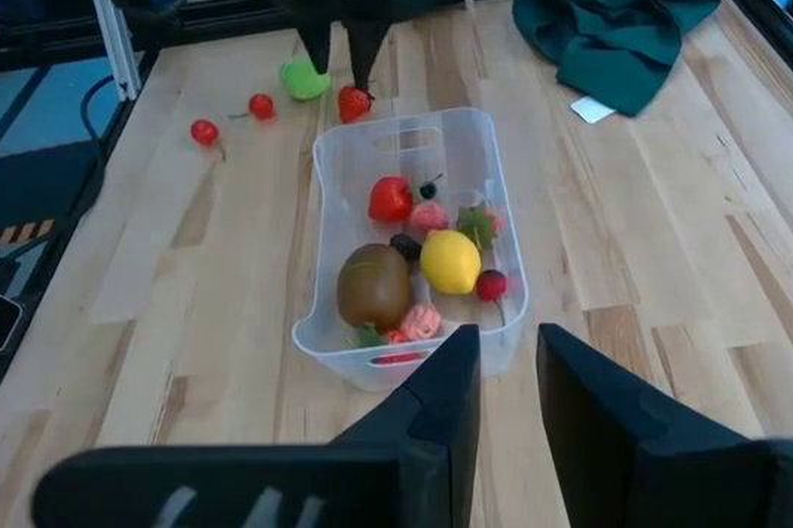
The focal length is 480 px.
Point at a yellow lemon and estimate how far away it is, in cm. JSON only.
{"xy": [451, 265], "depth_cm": 34.1}
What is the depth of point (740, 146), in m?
0.45
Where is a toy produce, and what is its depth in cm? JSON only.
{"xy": [375, 272], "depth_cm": 33.0}
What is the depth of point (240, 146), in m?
0.51
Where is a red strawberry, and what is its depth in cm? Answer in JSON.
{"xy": [392, 198], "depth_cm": 40.4}
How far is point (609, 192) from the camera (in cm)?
42.9
